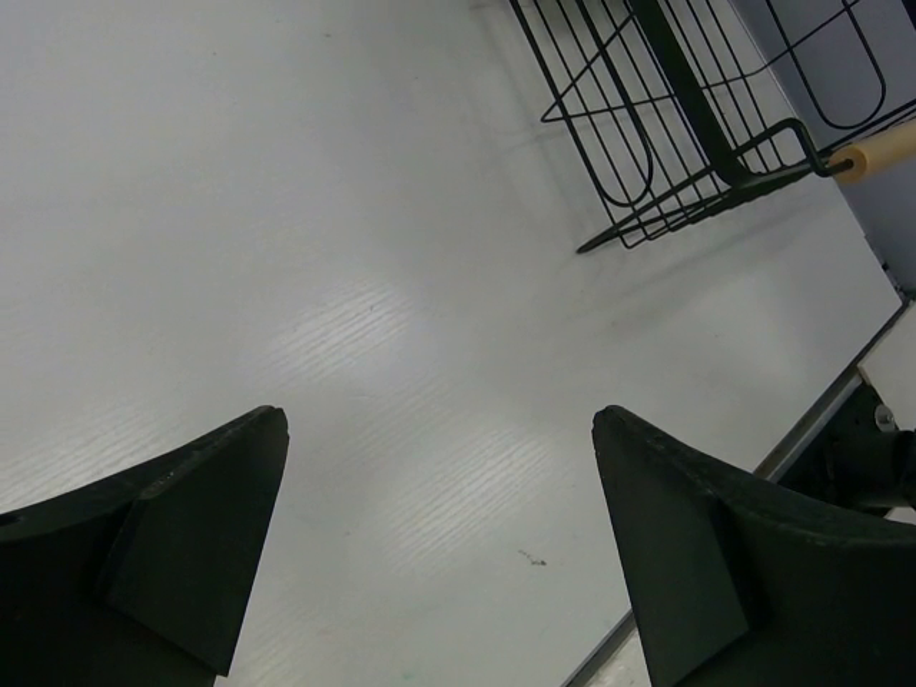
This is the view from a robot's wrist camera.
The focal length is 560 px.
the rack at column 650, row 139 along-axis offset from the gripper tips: 0.38 m
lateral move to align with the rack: 0.17 m to the right
